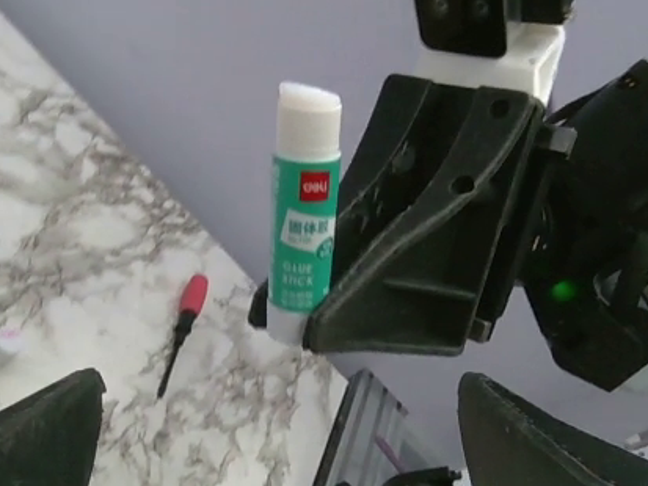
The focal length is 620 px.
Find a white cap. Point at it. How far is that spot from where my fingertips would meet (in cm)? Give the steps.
Where the fingertips would meet: pixel (278, 386), depth: about 14.9 cm
White cap: pixel (309, 112), depth: about 16.4 cm
Ahead = object depth - fingertip depth = 16.4 - 14.9 = 1.5 cm
Right of the fingertips: about 0.8 cm
Down from the fingertips: about -7.1 cm
Total distance = sqrt(ahead^2 + right^2 + down^2) = sqrt(1.5^2 + 0.8^2 + (-7.1)^2) = 7.3 cm
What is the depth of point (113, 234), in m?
0.63
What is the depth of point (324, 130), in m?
0.17
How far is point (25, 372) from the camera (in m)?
0.47
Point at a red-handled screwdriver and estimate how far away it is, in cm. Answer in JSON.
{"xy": [195, 293], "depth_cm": 64.4}
